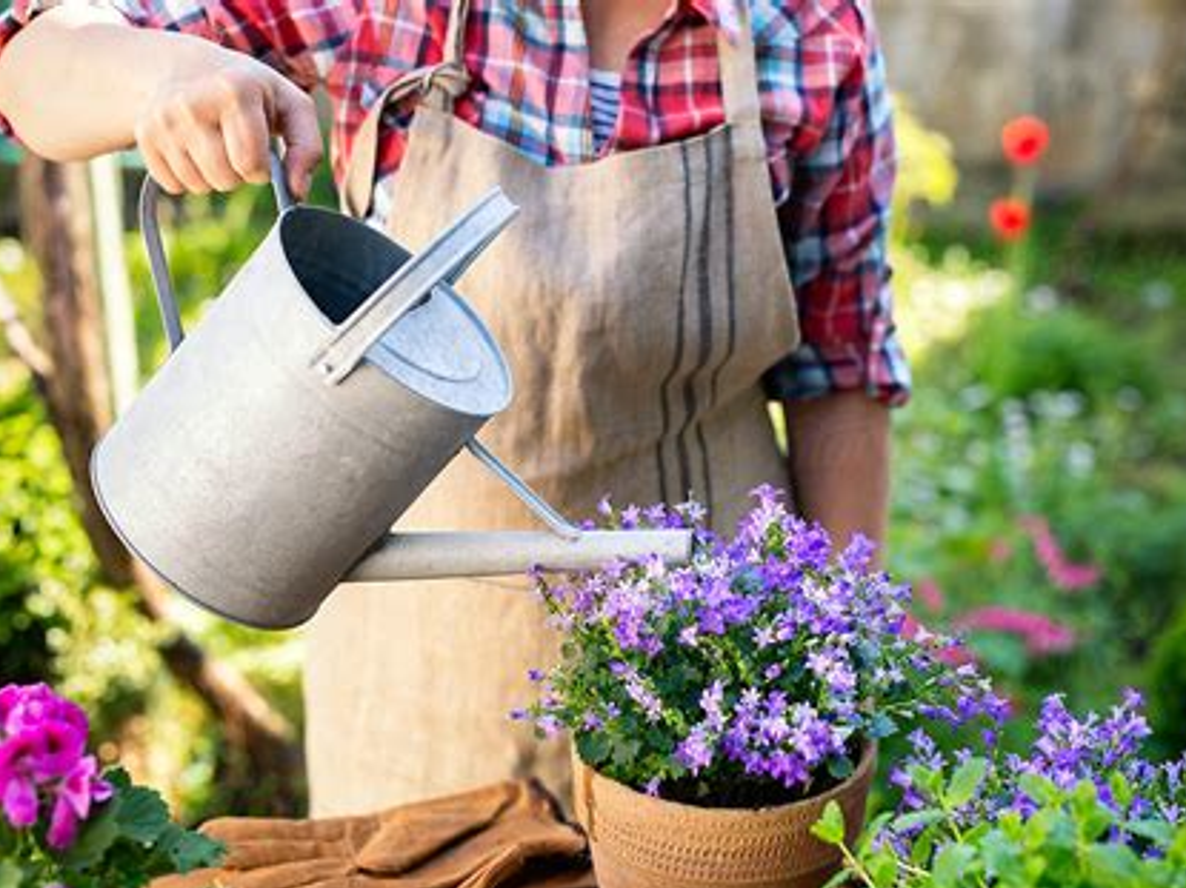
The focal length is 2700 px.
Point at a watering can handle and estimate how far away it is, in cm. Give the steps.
Position in the image: (412, 284)
Edge pixels: (318, 372), (507, 198)
Size in pixels = √((507 − 318)² + (372 − 198)²) = 257 px
True size ≈ 13.7 cm
Depth = focal length × true size / size in pixels = 2700 × 13.7 / 257 = 143.9 cm
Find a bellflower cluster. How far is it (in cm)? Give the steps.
Position in the image: (744, 661)
Edge pixels: (538, 683), (967, 666)
Size in pixels = √((967 − 538)² + (683 − 666)²) = 429 px
True size ≈ 24.3 cm
Depth = focal length × true size / size in pixels = 2700 × 24.3 / 429 = 152.9 cm
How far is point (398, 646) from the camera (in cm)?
210.9
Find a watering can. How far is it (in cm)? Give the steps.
Position in the image: (321, 421)
Edge pixels: (92, 472), (510, 386)
Size in pixels = √((510 − 92)² + (472 − 386)²) = 427 px
True size ≈ 23.8 cm
Depth = focal length × true size / size in pixels = 2700 × 23.8 / 427 = 150.5 cm
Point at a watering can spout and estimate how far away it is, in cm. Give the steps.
Position in the image: (512, 543)
Edge pixels: (367, 552), (693, 535)
Size in pixels = √((693 − 367)² + (552 − 535)²) = 326 px
True size ≈ 19.0 cm
Depth = focal length × true size / size in pixels = 2700 × 19.0 / 326 = 157.4 cm
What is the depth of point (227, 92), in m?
1.637
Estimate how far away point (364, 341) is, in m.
1.452
